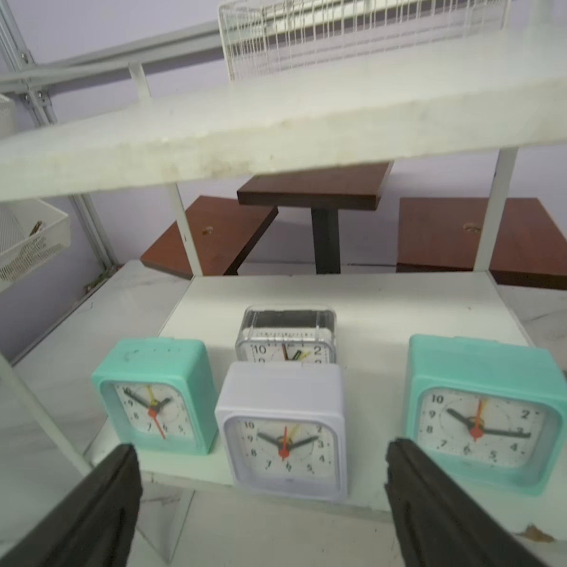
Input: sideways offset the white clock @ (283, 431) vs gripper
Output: 0.010 metres right
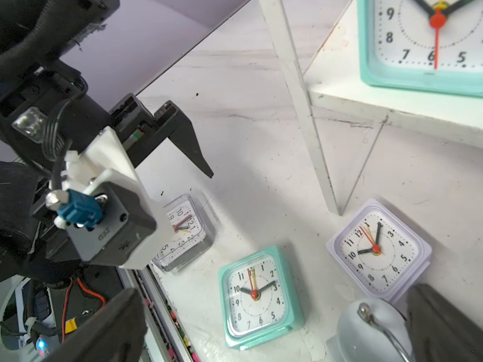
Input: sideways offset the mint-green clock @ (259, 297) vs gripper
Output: 0.013 metres left
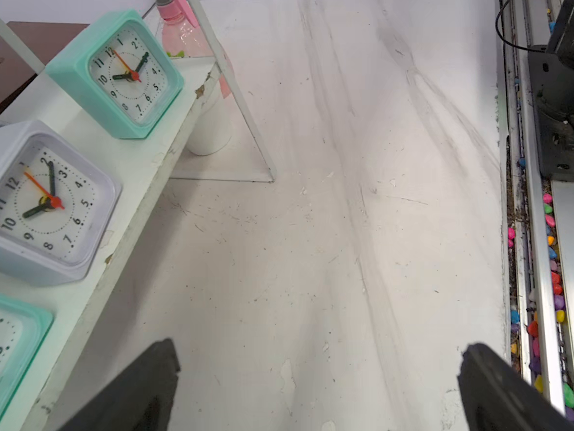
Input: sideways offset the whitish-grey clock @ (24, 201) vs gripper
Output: 0.144 metres left
